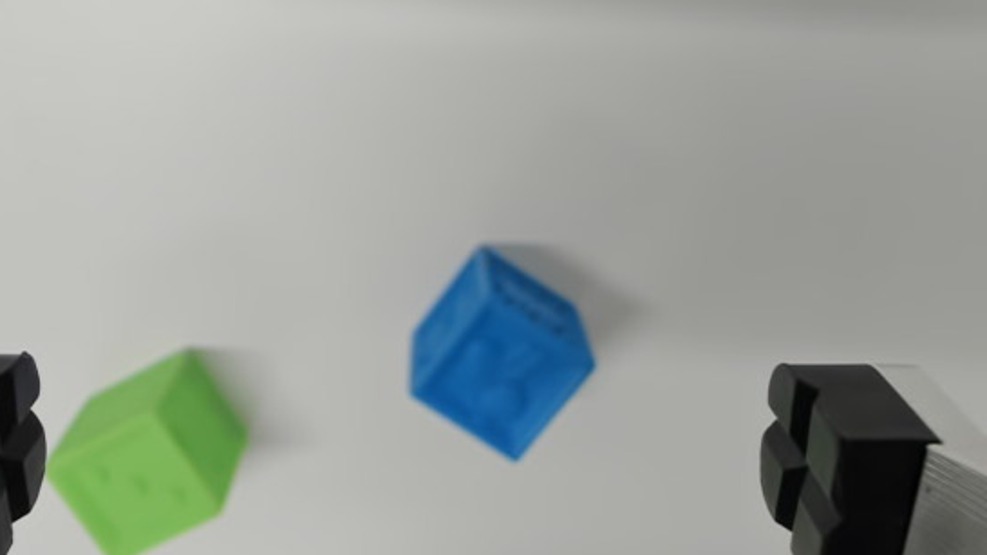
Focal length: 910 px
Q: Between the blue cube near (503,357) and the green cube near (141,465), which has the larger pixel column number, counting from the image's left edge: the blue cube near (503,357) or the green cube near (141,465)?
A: the blue cube
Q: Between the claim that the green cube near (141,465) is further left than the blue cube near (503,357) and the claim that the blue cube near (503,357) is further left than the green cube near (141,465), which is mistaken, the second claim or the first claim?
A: the second claim
